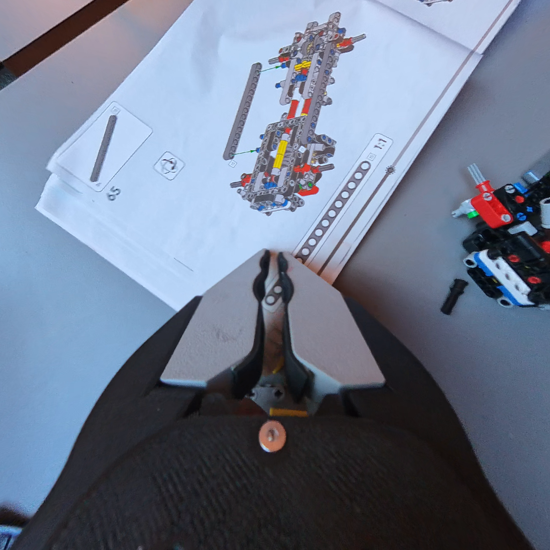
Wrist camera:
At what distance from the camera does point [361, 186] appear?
The z-distance from the camera to point [361, 186] is 16.1 cm.
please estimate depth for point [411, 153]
From the lens, point [411, 153] is about 16.1 cm away.
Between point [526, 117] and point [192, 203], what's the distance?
The real-world distance between point [526, 117] and point [192, 203] is approximately 26.3 cm.
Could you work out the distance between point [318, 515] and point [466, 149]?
The straight-line distance between point [318, 515] and point [466, 149] is 23.5 cm.
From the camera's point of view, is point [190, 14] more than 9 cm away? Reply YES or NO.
YES
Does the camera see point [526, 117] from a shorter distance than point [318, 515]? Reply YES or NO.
NO
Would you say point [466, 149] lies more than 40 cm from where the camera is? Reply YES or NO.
NO
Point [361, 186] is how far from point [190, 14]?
The estimated distance from point [361, 186] to point [190, 14] is 18.8 cm.
